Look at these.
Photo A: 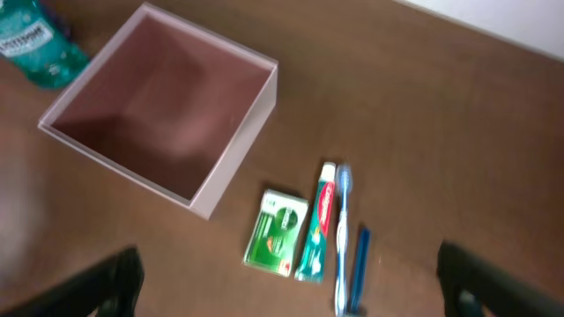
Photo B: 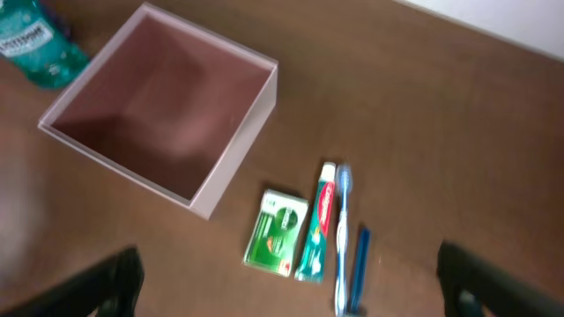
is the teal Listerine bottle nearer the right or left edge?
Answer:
Left
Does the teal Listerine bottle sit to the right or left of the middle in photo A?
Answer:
Left
